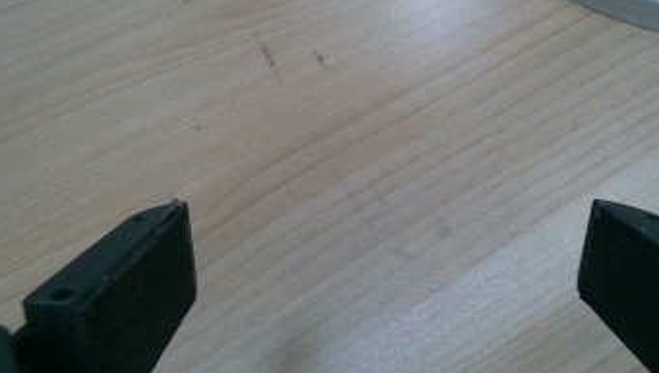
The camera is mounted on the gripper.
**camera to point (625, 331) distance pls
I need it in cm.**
7

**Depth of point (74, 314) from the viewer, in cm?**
6

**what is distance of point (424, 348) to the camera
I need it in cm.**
13

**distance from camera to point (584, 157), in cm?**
15

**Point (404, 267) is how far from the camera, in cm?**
14

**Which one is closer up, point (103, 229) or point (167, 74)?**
point (103, 229)

